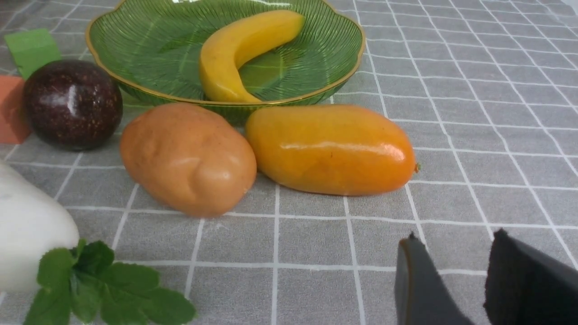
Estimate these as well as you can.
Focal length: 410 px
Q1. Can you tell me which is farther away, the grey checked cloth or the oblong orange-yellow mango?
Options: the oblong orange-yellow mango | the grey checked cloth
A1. the grey checked cloth

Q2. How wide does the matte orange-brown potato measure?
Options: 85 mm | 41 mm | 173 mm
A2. 85 mm

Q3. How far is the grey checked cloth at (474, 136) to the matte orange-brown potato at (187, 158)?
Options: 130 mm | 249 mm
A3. 249 mm

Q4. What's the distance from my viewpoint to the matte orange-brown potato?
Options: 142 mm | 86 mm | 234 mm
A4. 234 mm

